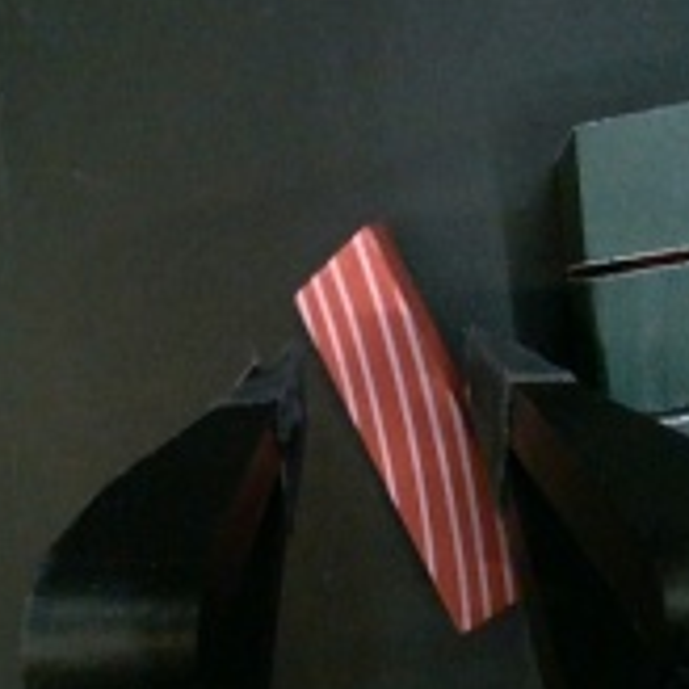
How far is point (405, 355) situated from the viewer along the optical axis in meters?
0.149

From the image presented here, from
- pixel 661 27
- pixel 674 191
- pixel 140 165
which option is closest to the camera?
pixel 674 191

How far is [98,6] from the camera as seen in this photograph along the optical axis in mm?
179

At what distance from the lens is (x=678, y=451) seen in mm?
89

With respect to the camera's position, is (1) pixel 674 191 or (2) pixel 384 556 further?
(2) pixel 384 556

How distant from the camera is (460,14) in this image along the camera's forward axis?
16.0 centimetres

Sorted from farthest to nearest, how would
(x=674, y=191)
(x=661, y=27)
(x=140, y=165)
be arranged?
1. (x=140, y=165)
2. (x=661, y=27)
3. (x=674, y=191)

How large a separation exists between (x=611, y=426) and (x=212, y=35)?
127 millimetres

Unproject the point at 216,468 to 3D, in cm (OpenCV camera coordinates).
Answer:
(-1.8, 1.3, 9.5)

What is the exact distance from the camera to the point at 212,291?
173 mm

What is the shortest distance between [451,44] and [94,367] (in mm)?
113

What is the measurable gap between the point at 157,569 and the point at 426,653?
0.333 feet

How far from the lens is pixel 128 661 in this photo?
7.2cm

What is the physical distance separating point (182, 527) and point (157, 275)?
102 mm

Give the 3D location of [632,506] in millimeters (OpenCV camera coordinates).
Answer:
(35, 15, 80)

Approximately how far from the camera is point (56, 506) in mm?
181

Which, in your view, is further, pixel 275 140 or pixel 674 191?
pixel 275 140

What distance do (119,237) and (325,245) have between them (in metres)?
0.057

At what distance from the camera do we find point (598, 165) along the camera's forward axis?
0.406 feet

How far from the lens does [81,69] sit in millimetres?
180

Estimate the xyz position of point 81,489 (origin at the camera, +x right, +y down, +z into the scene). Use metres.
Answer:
(-0.071, 0.029, 0.180)

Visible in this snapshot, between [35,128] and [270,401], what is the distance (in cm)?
11.3

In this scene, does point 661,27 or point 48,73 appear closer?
point 661,27
